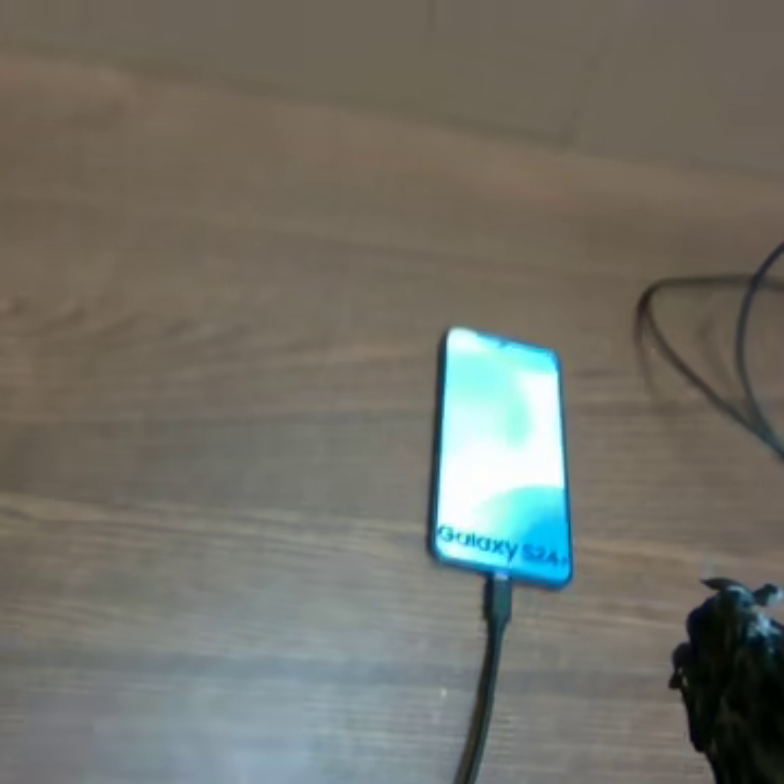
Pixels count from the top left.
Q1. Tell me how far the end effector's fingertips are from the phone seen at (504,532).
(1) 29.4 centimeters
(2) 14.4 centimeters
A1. (1)

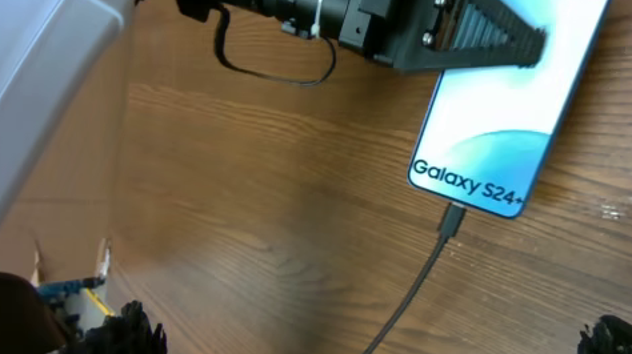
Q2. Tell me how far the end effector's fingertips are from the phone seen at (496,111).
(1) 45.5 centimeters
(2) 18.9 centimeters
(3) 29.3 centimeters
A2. (2)

